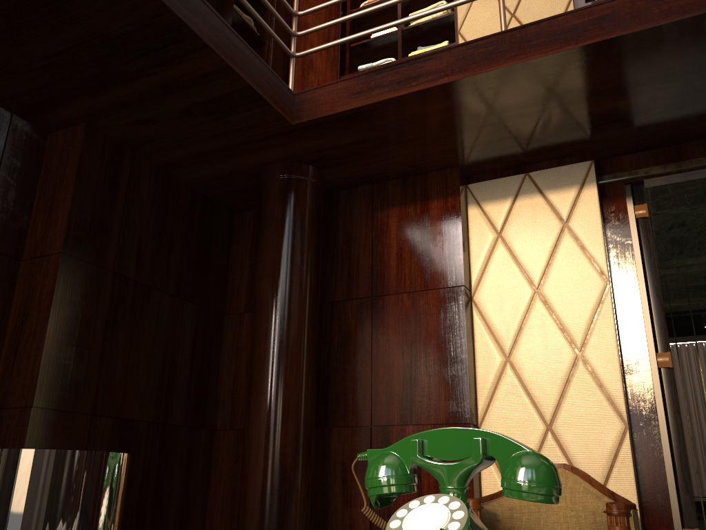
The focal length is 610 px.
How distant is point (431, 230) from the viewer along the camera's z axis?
9.63 feet

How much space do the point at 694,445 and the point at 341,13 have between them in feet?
11.6

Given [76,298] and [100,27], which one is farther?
[76,298]

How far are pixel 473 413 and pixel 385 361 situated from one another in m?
0.46

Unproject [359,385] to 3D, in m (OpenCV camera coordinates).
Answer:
(0.03, 0.56, 2.85)

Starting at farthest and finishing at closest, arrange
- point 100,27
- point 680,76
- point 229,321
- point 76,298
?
point 229,321 → point 76,298 → point 680,76 → point 100,27

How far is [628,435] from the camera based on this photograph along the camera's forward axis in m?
2.38

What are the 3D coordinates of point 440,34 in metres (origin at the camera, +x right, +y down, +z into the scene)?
(0.53, -1.41, 3.75)

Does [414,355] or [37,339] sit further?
[414,355]

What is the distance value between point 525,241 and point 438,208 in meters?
0.44

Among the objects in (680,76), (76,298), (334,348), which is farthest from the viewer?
(334,348)

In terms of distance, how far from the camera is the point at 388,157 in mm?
2914

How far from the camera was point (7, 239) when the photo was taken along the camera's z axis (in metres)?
2.51

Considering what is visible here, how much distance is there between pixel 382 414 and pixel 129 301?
1244 millimetres

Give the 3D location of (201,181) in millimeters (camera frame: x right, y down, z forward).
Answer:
(-786, -435, 3176)

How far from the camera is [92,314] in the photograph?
2545mm

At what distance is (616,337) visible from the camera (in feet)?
8.23

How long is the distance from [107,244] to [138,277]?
220 millimetres

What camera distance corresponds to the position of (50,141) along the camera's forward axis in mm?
2736

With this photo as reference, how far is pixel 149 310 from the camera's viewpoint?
112 inches

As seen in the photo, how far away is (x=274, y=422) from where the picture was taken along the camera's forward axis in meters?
2.57

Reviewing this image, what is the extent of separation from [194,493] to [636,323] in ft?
7.14

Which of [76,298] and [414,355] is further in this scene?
[414,355]
